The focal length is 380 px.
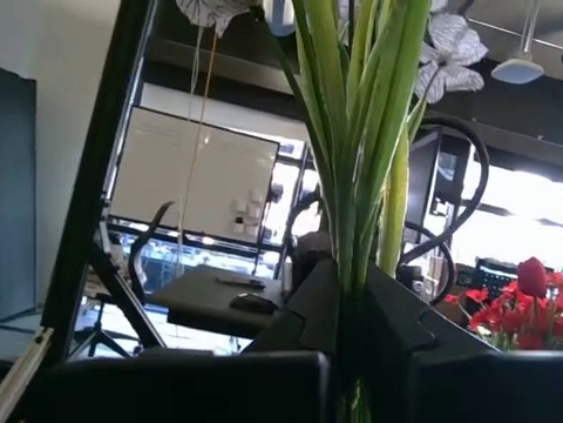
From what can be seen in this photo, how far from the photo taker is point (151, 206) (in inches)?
120.54

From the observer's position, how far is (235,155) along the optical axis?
10.411 ft

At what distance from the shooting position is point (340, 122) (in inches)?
3.92

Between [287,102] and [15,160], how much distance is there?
2.148m

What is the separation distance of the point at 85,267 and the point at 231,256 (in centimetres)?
257.8

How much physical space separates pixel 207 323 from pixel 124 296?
16.97 inches

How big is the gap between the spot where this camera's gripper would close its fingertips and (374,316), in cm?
3.2

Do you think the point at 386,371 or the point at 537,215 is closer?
the point at 386,371

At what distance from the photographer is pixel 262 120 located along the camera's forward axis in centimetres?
352.4

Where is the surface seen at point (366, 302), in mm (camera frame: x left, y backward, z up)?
(-19, -82, -20)

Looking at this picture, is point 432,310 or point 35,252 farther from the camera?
point 35,252

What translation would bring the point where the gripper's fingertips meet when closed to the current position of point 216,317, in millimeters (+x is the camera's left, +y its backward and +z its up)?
(179, -849, -243)

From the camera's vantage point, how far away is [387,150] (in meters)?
0.099

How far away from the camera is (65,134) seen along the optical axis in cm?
295.6

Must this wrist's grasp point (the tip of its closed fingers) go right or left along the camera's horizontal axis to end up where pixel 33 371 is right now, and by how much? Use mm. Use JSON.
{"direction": "left", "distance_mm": 342}

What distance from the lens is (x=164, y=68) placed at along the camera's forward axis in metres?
3.420

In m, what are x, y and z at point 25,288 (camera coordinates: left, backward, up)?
(1.792, -2.821, -0.540)

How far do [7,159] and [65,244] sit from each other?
8.433 feet

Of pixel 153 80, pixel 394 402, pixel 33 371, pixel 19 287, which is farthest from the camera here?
pixel 153 80

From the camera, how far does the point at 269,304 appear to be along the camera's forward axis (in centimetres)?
105.9

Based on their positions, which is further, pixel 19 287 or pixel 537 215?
pixel 537 215

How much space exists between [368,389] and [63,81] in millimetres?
3452

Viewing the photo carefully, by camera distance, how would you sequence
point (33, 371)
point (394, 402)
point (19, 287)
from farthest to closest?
point (19, 287) → point (33, 371) → point (394, 402)

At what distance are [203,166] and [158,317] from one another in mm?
2268

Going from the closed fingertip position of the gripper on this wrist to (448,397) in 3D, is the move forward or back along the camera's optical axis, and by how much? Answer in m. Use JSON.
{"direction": "back", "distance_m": 0.062}

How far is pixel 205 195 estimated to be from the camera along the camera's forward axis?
311.1cm

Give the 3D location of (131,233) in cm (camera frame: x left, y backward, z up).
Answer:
(114.8, -305.1, -16.8)
